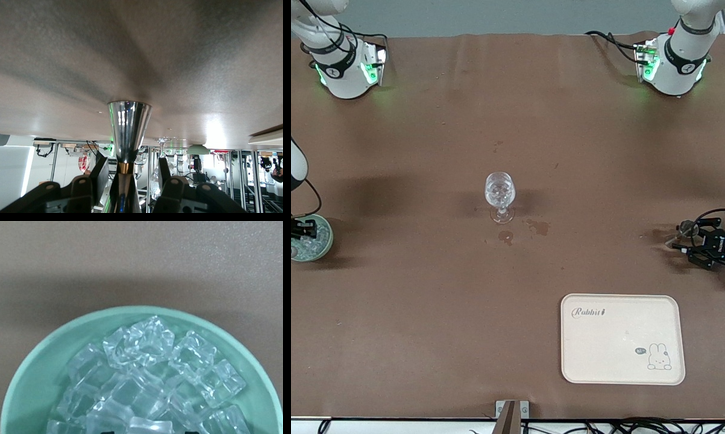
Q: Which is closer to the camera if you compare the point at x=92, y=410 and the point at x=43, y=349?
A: The point at x=43, y=349.
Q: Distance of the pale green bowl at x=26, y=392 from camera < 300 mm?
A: Yes.
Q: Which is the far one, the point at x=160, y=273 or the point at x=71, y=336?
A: The point at x=160, y=273.
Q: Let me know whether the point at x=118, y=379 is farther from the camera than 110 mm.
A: Yes.
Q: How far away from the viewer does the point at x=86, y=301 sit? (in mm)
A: 187 mm.
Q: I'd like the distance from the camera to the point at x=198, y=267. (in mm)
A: 176 mm.
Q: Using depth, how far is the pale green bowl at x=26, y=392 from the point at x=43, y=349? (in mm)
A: 29 mm.
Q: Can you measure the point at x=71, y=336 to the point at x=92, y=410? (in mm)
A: 49 mm.
